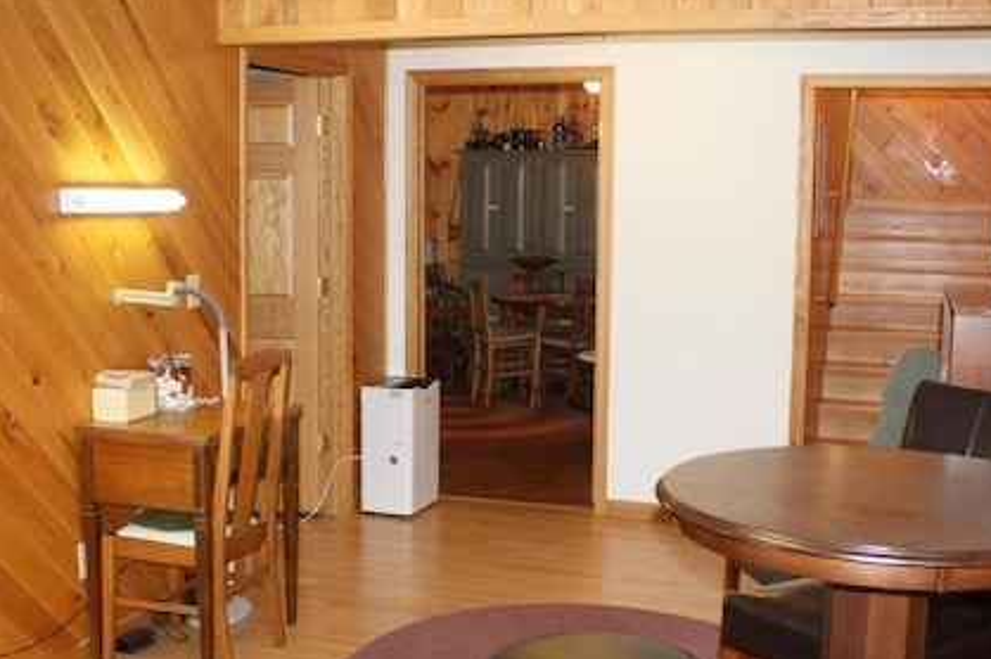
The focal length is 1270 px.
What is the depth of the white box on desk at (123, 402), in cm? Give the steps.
Edge pixels: (91, 405), (156, 404)
Physical span ≈ 21.3 cm
Apparent span = √((156 − 91)² + (405 − 404)²) = 65 px
Distance from the camera = focal length × physical span ÷ apparent span = 1270 × 21.3 ÷ 65 = 416.2 cm
